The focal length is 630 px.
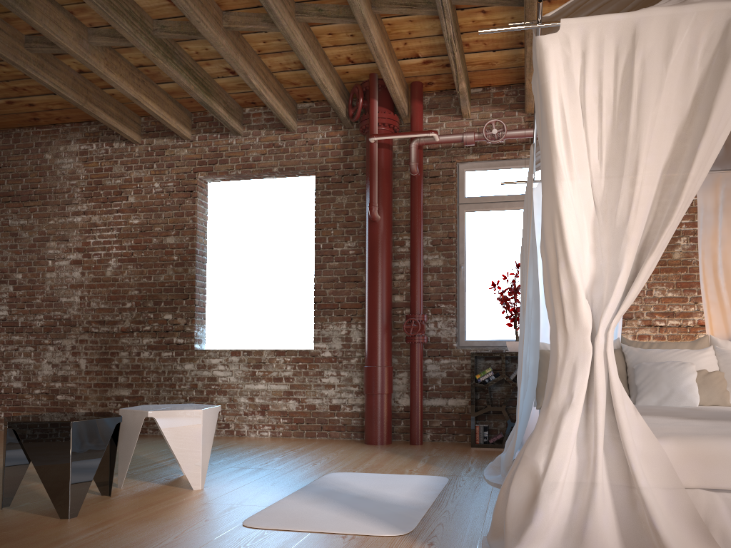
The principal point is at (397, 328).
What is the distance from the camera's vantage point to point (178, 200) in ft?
21.7

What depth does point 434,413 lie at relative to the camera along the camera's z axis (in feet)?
19.6

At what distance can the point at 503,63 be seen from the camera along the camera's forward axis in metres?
5.56

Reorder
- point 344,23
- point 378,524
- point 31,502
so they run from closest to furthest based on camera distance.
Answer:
point 378,524
point 31,502
point 344,23

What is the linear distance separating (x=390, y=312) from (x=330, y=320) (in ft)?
2.26

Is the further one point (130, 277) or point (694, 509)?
point (130, 277)

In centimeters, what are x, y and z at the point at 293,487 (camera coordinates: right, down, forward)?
(-64, 98, 389)

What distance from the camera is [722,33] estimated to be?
7.54 ft

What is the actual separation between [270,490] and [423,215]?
323 centimetres

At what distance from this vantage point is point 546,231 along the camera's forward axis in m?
2.45

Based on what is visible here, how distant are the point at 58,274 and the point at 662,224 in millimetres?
6517

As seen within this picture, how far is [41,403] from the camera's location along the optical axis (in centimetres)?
683

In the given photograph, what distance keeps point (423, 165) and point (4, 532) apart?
4557 millimetres

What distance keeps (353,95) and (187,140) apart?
1853 mm

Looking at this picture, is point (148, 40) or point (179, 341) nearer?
point (148, 40)

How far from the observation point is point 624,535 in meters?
2.25

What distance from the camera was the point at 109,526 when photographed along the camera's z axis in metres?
2.99

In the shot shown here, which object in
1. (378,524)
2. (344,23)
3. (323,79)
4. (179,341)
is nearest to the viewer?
(378,524)

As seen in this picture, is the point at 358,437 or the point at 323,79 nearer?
the point at 323,79

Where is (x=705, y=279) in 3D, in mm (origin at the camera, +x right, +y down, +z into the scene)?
(2140, -341, 4367)

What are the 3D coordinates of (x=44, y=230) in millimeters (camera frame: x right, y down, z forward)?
(-3881, -1083, 6930)

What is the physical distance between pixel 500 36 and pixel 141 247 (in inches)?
164

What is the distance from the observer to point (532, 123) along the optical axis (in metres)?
5.91
